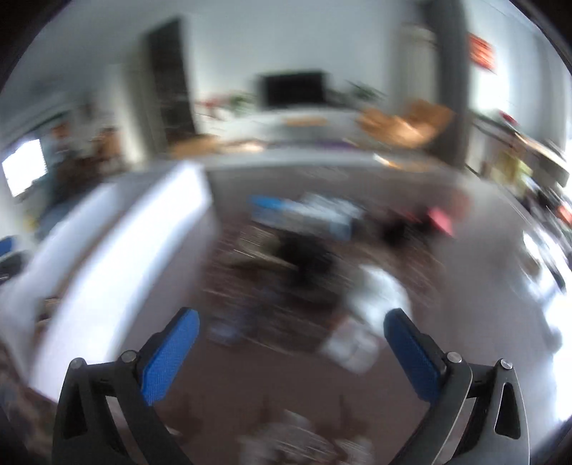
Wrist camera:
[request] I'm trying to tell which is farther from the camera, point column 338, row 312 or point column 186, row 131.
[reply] Point column 186, row 131.
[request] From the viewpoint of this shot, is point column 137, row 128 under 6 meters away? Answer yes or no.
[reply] Yes.
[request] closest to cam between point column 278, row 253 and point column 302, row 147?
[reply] Point column 278, row 253.
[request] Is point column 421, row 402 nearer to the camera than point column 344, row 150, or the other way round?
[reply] Point column 421, row 402.
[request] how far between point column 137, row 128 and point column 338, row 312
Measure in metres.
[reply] 4.51 meters.
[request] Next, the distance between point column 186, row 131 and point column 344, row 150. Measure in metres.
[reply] 2.40 meters.
